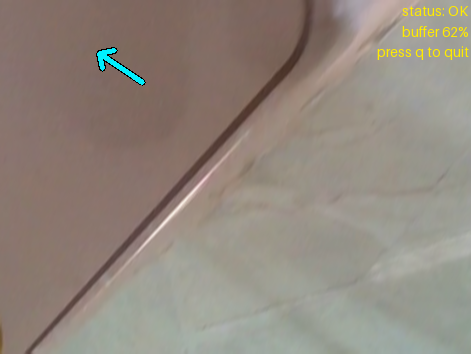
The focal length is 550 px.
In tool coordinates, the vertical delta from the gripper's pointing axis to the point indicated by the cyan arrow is 3.4 centimeters up.
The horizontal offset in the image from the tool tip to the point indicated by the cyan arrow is 3.4 centimeters left.
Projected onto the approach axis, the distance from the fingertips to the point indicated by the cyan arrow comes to 3.6 centimeters.
